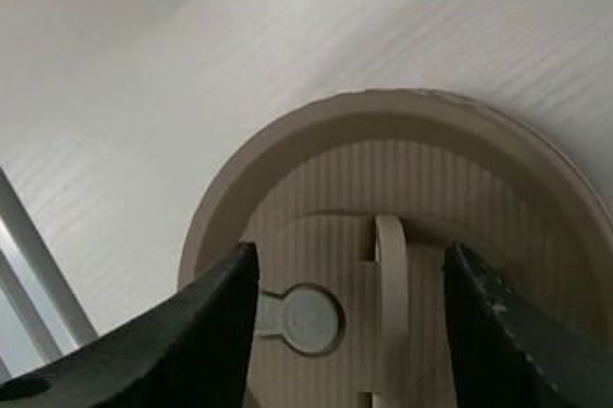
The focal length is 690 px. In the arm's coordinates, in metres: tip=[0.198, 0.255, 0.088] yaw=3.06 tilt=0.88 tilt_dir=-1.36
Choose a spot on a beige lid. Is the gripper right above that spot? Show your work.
Beige lid: at (352, 196)
Where the gripper would land: (371, 241)
Error right in the picture ≈ -0.007 m
Error up in the picture ≈ 0.009 m
Picture right, in the arm's axes = (cos(yaw), sin(yaw)) = (cos(3.06), sin(3.06)) = (-0.997, 0.082)
Picture up, in the arm's axes = (-sin(yaw), cos(yaw)) = (-0.082, -0.997)
Move = error right × picture right + error up × picture up = -0.007 × (-0.997, 0.082) + 0.009 × (-0.082, -0.997) = (0.006, -0.010) m
New position = tip + move = (0.198, 0.255) + (0.006, -0.010) = (0.204, 0.245) m
Distance to move = √(0.006² + (-0.010)²) = 0.012 m
Lined up (within 0.02 m)? 0.012 < 0.02, so yes
